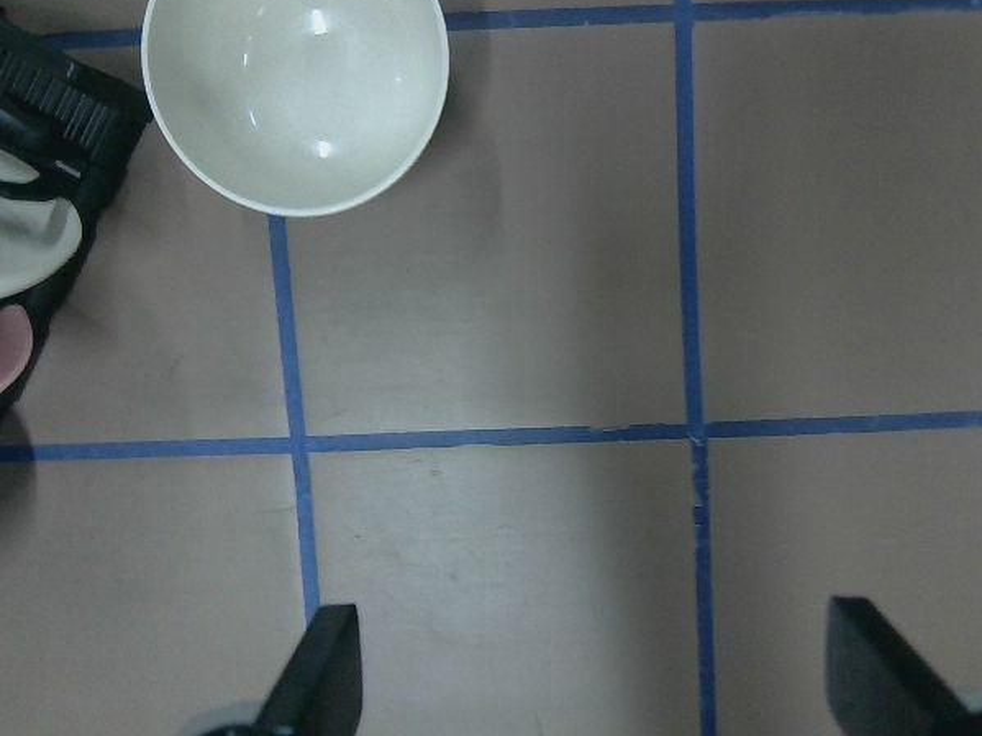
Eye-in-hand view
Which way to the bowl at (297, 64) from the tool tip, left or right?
Left
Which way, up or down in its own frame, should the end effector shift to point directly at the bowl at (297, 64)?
Up
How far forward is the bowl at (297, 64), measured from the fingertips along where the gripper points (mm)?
Roughly 299 mm
